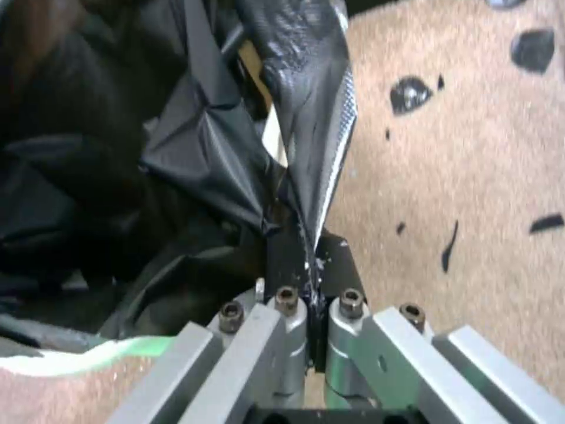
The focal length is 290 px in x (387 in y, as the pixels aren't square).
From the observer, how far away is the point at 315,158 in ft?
0.40

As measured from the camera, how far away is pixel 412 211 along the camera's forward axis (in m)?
0.38

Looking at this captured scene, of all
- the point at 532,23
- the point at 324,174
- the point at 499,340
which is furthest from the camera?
the point at 532,23

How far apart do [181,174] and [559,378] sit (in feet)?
1.25

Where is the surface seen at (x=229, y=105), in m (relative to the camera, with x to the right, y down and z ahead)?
(-0.027, -0.042, 0.148)

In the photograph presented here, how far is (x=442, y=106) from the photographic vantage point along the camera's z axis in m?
0.42

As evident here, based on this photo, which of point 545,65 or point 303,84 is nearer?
point 303,84

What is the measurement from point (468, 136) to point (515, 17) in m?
0.18

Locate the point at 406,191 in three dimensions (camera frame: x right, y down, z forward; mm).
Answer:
(172, -23, 391)

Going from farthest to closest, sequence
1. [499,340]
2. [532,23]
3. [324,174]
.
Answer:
[532,23], [499,340], [324,174]

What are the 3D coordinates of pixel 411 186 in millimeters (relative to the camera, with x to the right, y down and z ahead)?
(179, -27, 391)

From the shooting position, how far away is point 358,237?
0.39 meters

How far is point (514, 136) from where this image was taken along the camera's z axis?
0.37 m

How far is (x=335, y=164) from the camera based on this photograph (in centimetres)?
11.9

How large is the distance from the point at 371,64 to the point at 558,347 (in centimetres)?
36.7

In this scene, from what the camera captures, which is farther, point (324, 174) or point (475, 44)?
point (475, 44)

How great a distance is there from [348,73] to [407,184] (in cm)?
31.0

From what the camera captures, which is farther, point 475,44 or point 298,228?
point 475,44

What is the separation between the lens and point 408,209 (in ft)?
1.26

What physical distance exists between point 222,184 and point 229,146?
0.050ft

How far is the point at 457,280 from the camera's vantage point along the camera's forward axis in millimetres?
337

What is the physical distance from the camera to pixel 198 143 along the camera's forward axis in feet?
0.48

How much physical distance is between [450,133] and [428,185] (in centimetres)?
7.1
